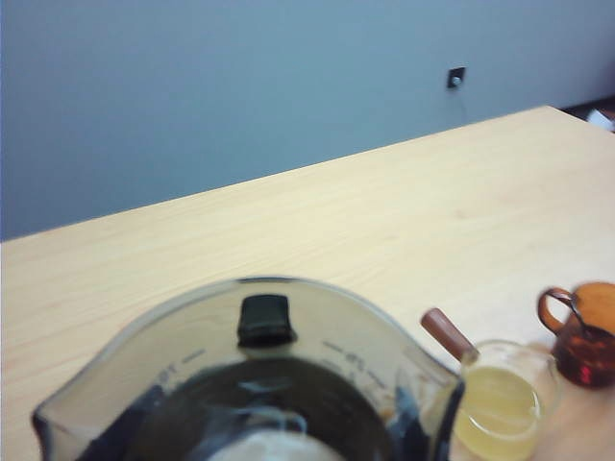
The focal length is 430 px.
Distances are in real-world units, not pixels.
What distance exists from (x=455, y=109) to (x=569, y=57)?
69.7 centimetres

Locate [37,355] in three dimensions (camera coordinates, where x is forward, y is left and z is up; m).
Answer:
(0.363, 0.230, -0.103)

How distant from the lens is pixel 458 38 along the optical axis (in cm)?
188.6

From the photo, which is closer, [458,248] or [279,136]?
[458,248]

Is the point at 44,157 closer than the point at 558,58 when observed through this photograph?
Yes

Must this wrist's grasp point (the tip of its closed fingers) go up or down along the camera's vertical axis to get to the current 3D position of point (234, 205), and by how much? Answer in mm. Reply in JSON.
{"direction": "up", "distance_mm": 70}

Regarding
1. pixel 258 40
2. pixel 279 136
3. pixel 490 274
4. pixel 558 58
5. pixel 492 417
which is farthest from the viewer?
pixel 558 58

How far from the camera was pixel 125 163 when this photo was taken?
155.6cm

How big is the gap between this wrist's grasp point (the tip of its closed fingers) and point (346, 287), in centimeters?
32.2

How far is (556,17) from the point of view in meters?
2.044

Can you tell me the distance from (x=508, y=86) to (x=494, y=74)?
144mm

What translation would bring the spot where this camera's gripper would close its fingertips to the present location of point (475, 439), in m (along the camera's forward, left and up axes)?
(0.188, -0.112, -0.096)

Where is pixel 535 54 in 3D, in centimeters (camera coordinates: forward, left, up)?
(213.1, -106.9, 86.4)

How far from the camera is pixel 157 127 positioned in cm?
152.7

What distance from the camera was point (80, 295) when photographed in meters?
0.417

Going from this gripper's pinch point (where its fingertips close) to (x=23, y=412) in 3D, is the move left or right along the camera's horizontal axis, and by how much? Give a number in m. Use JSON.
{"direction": "left", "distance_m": 0.207}

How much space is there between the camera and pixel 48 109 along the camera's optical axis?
1.360 m

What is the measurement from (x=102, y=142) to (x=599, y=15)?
7.689 ft

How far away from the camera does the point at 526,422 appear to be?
278 mm

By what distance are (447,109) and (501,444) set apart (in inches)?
79.37

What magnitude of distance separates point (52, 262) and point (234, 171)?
4.357ft

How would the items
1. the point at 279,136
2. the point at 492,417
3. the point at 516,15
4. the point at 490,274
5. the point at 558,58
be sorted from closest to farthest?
the point at 492,417, the point at 490,274, the point at 279,136, the point at 516,15, the point at 558,58

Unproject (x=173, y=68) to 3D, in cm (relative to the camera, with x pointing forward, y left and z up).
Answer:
(143.8, 46.6, 53.6)

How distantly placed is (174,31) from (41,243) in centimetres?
111.1

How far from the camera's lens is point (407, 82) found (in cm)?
189.7

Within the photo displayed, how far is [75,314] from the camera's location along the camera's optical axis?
398mm

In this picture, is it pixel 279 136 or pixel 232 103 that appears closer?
pixel 232 103
